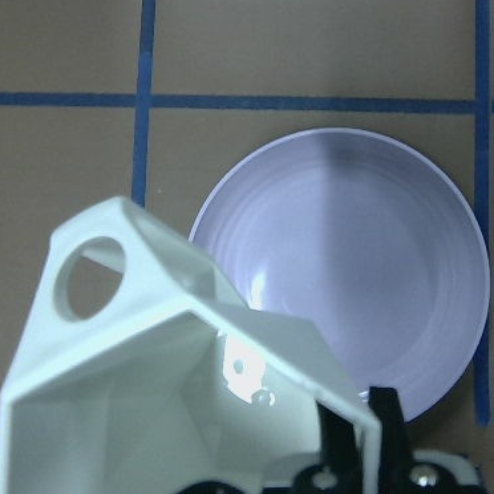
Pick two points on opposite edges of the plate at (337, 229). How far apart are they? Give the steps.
True size ≈ 19.1 cm
Edges: (244, 159), (478, 339)
Size in pixels = sqrt((478 - 244)^2 + (339 - 159)^2) = 295 px
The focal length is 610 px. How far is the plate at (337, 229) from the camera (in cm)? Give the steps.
Distance from the camera = focal length * true size / size in pixels = 610 * 19.1 / 295 = 39.5 cm
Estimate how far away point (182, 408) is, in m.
0.217
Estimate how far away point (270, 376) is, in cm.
21.0
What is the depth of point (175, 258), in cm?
19.3
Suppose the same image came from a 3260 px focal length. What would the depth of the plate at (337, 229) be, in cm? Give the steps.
Distance from the camera = focal length * true size / size in pixels = 3260 * 19.1 / 295 = 211.1 cm
